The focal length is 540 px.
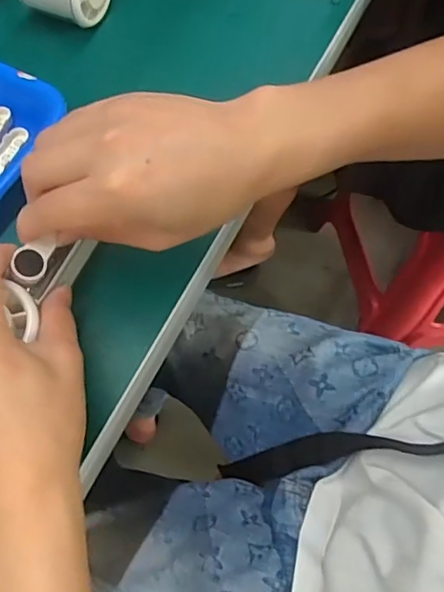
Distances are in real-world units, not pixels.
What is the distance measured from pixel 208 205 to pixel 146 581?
1.092ft

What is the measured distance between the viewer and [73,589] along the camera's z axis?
0.202 meters

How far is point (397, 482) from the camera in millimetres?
416

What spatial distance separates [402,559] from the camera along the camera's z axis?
38.8 centimetres

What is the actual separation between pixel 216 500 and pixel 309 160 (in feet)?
1.100

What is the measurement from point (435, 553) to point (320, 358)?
16.9 cm

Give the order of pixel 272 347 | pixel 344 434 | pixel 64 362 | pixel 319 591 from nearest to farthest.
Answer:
1. pixel 64 362
2. pixel 319 591
3. pixel 344 434
4. pixel 272 347

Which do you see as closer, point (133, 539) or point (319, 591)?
point (319, 591)

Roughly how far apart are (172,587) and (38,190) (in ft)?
1.107

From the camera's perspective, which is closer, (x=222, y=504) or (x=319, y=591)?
(x=319, y=591)

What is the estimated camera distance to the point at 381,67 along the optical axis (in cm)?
29.9

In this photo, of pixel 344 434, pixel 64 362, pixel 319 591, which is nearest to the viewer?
pixel 64 362

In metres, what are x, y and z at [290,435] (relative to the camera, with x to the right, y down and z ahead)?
(0.058, 0.123, 0.500)

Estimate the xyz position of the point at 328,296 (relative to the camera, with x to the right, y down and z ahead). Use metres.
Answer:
(0.209, -0.002, 1.134)

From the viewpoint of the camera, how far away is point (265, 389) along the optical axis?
506 millimetres

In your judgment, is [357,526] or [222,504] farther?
[222,504]

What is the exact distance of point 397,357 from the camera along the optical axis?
494 mm

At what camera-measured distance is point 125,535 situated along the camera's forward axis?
18.80 inches

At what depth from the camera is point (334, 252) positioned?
3.884 ft

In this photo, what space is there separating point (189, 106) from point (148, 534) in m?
0.372

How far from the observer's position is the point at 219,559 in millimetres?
441

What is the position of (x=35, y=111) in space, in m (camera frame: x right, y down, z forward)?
(-0.132, -0.130, 0.363)

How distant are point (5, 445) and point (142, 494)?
31.9 centimetres
